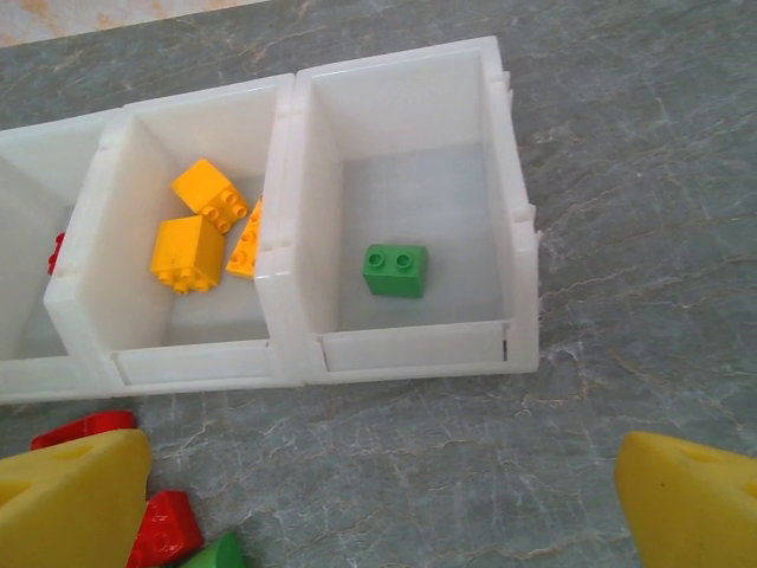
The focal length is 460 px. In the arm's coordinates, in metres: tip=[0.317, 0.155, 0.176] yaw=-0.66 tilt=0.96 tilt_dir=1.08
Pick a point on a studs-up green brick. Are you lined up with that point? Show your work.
Studs-up green brick: at (393, 266)
Spot straight below the gripper: (461, 496)
Offset right in the image ≈ -0.025 m
Offset up in the image ≈ 0.116 m
Image right, in the arm's axes = (cos(yaw), sin(yaw)) = (cos(-0.66), sin(-0.66)) = (0.790, -0.613)
Image up, in the arm's axes = (-sin(yaw), cos(yaw)) = (0.613, 0.790)
Move = offset right × image right + offset up × image up = -0.025 × (0.790, -0.613) + 0.116 × (0.613, 0.790) = (0.051, 0.107) m
Goal = tip + move = (0.317, 0.155) + (0.051, 0.107) = (0.368, 0.262) m
Length of the move = √(0.051² + 0.107²) = 0.119 m
Lined up (within 0.02 m)? 0.119 ≥ 0.02, so no
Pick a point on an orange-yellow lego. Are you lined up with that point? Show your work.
Orange-yellow lego: at (187, 255)
Spot straight below the gripper: (461, 496)
Offset right in the image ≈ -0.158 m
Offset up in the image ≈ 0.138 m
Image right, in the arm's axes = (cos(yaw), sin(yaw)) = (cos(-0.66), sin(-0.66)) = (0.790, -0.613)
Image up, in the arm's axes = (-sin(yaw), cos(yaw)) = (0.613, 0.790)
Move = offset right × image right + offset up × image up = -0.158 × (0.790, -0.613) + 0.138 × (0.613, 0.790) = (-0.040, 0.206) m
Goal = tip + move = (0.317, 0.155) + (-0.040, 0.206) = (0.277, 0.361) m
Length of the move = √((-0.040)² + 0.206²) = 0.210 m
Lined up (within 0.02 m)? 0.210 ≥ 0.02, so no
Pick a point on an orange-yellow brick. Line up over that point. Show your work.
Orange-yellow brick: at (204, 188)
Spot straight below the gripper: (461, 496)
Offset right in the image ≈ -0.155 m
Offset up in the image ≈ 0.190 m
Image right, in the arm's axes = (cos(yaw), sin(yaw)) = (cos(-0.66), sin(-0.66)) = (0.790, -0.613)
Image up, in the arm's axes = (-sin(yaw), cos(yaw)) = (0.613, 0.790)
Move = offset right × image right + offset up × image up = -0.155 × (0.790, -0.613) + 0.190 × (0.613, 0.790) = (-0.006, 0.245) m
Goal = tip + move = (0.317, 0.155) + (-0.006, 0.245) = (0.311, 0.400) m
Length of the move = √((-0.006)² + 0.245²) = 0.245 m
Lined up before moving (within 0.02 m)? 0.245 ≥ 0.02, so no
